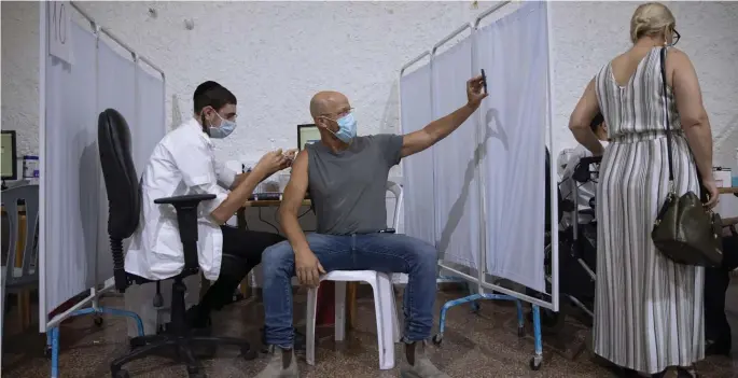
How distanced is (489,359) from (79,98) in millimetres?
1878

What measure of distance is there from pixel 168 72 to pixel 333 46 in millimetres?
1101

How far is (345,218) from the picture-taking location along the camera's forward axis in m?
1.84

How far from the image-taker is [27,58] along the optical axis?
3160 millimetres

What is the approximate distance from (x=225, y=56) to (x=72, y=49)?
153cm

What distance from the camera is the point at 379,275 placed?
181 cm

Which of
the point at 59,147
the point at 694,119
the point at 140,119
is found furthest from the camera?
the point at 140,119

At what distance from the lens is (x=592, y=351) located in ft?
6.19

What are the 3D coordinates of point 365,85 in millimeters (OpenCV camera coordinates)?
(-22, -698, 3270)

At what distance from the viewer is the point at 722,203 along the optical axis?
11.4ft

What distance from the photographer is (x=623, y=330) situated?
1.57m

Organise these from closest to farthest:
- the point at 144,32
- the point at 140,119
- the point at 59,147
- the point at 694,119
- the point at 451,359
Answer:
the point at 694,119
the point at 59,147
the point at 451,359
the point at 140,119
the point at 144,32

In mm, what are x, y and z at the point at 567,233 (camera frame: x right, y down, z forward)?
(899, 200, 2197)

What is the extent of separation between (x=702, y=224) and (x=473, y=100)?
0.85 metres

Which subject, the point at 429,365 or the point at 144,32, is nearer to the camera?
the point at 429,365

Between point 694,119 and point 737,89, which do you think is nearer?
point 694,119

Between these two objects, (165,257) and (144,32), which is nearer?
(165,257)

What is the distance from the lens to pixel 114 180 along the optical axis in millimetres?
1639

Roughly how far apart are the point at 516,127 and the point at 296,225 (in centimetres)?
89

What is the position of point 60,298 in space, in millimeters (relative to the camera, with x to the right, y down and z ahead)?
(-1055, 376, 1658)

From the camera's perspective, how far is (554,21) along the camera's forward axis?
340 centimetres

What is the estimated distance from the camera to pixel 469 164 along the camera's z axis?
2117mm

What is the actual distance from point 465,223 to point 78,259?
158 cm
